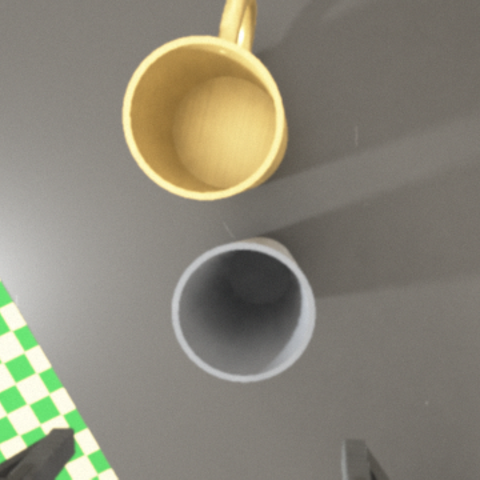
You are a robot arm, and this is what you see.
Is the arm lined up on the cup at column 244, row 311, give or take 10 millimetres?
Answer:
no
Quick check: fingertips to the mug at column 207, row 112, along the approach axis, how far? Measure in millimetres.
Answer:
201 millimetres
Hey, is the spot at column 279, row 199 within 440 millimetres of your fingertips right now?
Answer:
yes
